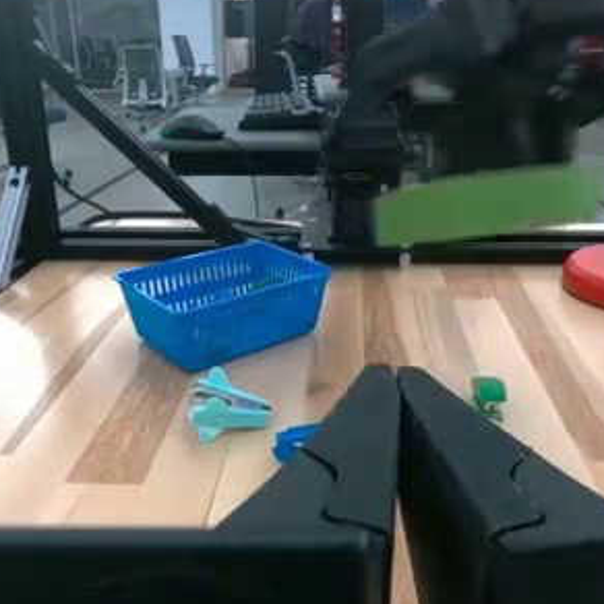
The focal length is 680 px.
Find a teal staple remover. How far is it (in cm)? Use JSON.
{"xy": [228, 408], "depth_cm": 43.2}
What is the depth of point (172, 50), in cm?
421.8
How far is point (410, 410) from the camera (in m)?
0.088
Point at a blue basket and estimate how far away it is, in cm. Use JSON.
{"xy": [222, 303], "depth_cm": 49.9}
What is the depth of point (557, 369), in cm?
52.1
